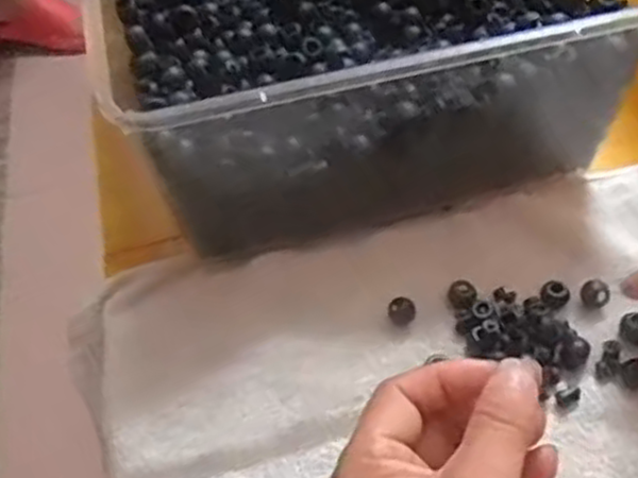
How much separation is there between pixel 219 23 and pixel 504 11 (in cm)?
17.6

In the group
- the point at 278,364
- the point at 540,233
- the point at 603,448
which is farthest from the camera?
the point at 540,233

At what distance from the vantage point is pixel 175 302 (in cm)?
45.7

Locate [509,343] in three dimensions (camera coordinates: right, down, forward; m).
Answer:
(0.100, 0.055, 0.422)

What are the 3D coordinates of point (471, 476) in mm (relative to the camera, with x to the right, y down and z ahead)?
(51, 80, 269)

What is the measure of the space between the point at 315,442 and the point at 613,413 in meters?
0.15

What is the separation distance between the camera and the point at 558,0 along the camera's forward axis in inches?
19.09

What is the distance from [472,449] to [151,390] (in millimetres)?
209

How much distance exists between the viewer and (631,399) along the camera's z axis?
0.41 metres

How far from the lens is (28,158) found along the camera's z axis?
4.157 ft

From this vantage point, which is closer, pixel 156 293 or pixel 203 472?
pixel 203 472

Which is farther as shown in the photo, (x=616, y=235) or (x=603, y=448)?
(x=616, y=235)

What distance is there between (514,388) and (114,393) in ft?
0.75

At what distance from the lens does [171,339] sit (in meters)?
0.45

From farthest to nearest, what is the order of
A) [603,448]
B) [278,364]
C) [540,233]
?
[540,233]
[278,364]
[603,448]

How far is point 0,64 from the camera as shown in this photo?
4.963 feet

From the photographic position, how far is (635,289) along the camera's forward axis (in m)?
0.41

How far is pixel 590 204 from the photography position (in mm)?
494

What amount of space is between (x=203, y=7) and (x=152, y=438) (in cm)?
26.1

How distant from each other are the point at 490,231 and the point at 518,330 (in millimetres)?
78

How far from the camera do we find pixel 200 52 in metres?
0.48

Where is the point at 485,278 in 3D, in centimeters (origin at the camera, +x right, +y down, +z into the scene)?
(9.6, 2.3, 46.2)

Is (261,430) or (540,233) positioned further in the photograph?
(540,233)
